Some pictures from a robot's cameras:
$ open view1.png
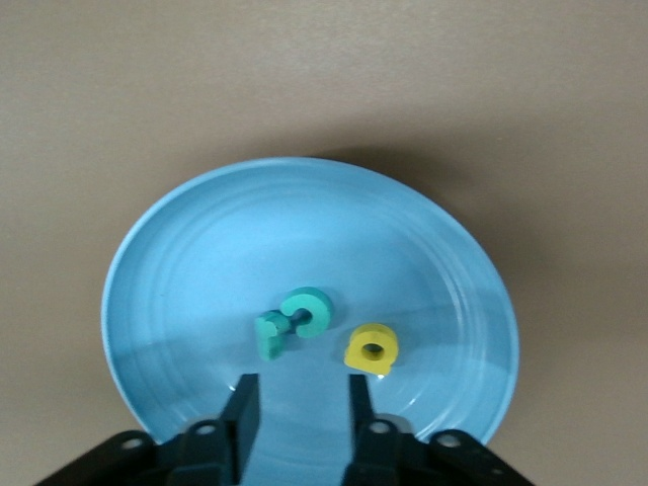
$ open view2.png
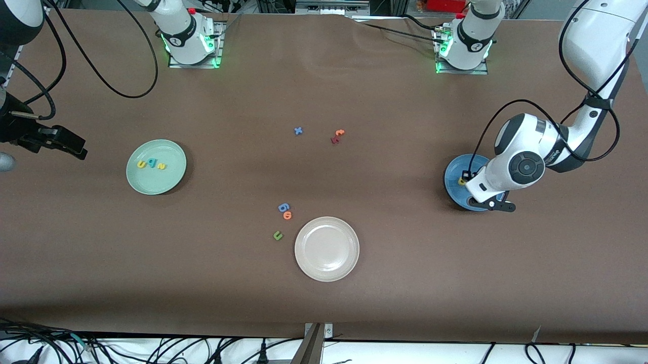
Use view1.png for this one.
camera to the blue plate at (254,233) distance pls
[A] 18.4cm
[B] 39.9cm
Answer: A
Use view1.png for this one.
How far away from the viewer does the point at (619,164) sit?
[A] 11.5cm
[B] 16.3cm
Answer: B
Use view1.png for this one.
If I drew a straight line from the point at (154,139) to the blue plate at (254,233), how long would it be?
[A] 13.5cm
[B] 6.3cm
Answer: B
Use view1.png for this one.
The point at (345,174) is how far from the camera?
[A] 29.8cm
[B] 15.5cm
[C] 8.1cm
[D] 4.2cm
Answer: B
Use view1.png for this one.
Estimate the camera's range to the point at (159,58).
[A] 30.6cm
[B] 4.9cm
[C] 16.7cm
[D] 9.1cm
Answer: C
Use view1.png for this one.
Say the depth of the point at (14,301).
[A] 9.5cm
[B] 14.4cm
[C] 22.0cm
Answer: C
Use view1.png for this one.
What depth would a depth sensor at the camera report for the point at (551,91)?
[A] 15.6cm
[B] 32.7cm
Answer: A
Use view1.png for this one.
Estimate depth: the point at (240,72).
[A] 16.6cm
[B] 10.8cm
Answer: A
